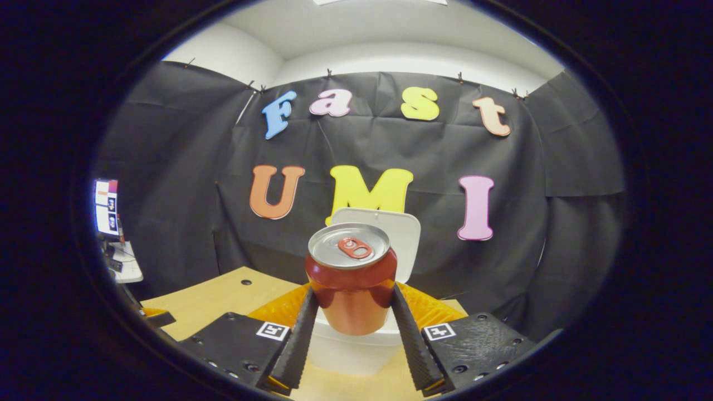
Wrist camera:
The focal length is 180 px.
Say which is more distant from the camera: point (301, 224) or point (446, 242). point (301, 224)
Point (400, 238) vs point (374, 180): is the first one farther from the camera? no
depth of point (343, 152)
Report lengths in millimeters. Leave out the unit. 767
how far away is point (318, 146) from the camera in this shot
Report lengths in millimeters. Leave out the unit. 801
From the camera, how far is point (275, 244), in millimeters? Leave out the unit. 778
What distance is there between point (275, 244) and point (374, 180), in millimeters? Leave out the unit. 576
Give the 3D distance separating point (446, 242) and point (400, 238). Report lengths in millimeters. Leave out the unit. 403
